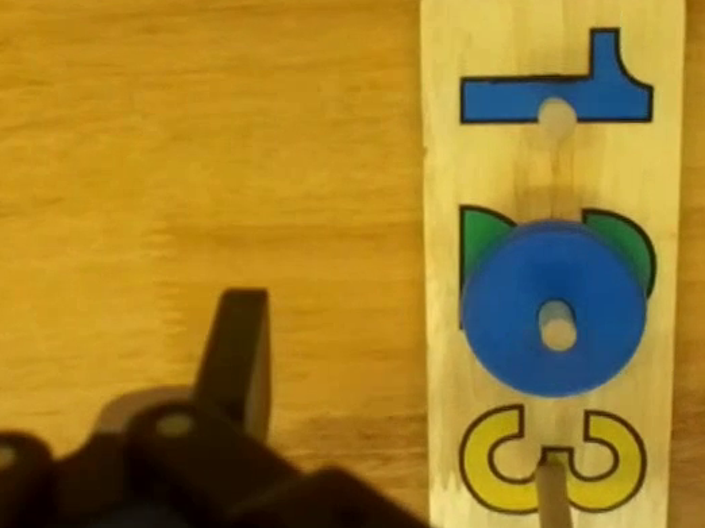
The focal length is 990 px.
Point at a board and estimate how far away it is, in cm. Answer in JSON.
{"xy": [550, 60], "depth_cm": 20.9}
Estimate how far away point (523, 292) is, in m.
0.21
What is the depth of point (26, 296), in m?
0.24
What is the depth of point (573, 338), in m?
0.20
